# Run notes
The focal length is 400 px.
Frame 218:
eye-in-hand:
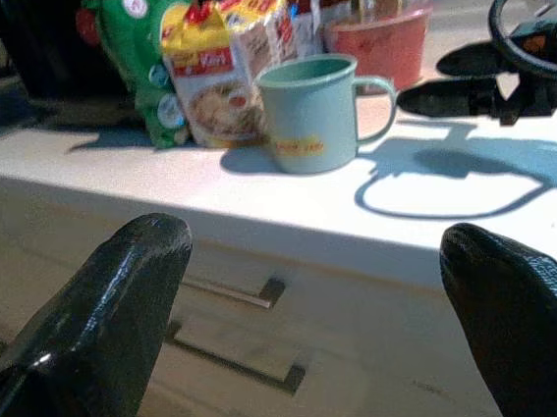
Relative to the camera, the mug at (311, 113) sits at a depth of 307 millimetres.
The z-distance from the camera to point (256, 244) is 316 millimetres.
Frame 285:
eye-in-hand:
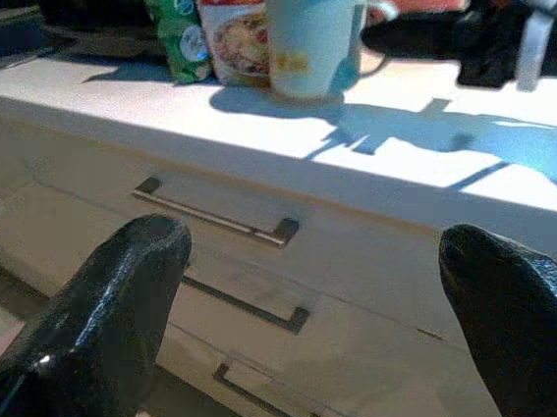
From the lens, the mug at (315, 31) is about 289 millimetres away.
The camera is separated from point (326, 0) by 272 millimetres.
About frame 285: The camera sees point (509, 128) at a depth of 277 millimetres.
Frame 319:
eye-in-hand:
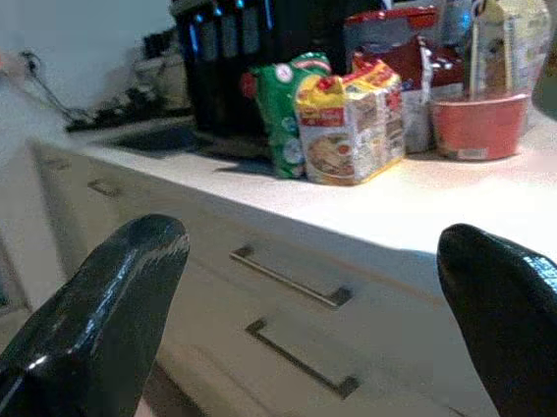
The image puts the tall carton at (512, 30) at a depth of 556 millimetres.
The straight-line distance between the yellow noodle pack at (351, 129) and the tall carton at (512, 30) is 302 millimetres.
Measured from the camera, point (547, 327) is 64 millimetres away.
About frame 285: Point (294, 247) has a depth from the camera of 358 millimetres.
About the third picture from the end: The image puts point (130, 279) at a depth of 68 millimetres.
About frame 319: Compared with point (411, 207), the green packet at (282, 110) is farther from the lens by 119 millimetres.
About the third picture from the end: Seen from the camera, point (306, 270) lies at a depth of 309 millimetres.
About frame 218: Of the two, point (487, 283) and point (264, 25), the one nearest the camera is point (487, 283).
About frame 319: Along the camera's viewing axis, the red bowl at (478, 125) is 510 millimetres out.
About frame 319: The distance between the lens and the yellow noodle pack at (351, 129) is 476 millimetres.
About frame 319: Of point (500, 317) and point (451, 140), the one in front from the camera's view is point (500, 317).
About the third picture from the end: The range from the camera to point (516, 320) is 71 millimetres.
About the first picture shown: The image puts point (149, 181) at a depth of 385 millimetres.
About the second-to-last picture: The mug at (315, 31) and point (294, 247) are 179 millimetres apart.
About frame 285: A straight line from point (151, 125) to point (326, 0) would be 185 millimetres long.
